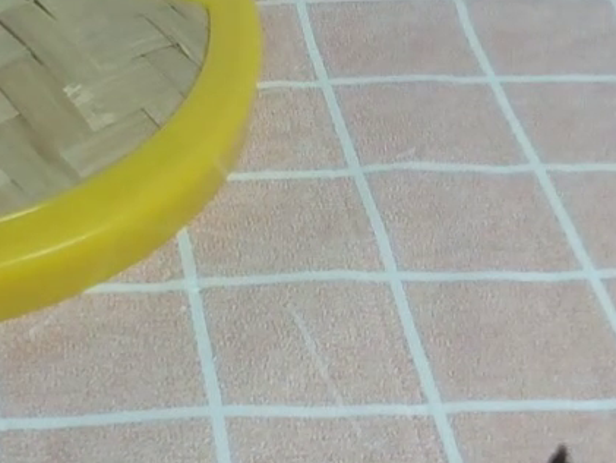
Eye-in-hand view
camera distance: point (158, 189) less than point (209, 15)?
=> yes
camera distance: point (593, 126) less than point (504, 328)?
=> no
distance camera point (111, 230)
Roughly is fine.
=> The camera sees point (111, 230) at a depth of 12 in.
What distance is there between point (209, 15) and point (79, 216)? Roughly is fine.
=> As the crow flies, point (209, 15) to point (79, 216) is 4 in.
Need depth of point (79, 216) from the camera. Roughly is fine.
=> From the viewpoint of this photo, point (79, 216) is 12 in away.
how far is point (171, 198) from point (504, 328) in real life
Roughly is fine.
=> The estimated distance from point (171, 198) to point (504, 328) is 3 in.
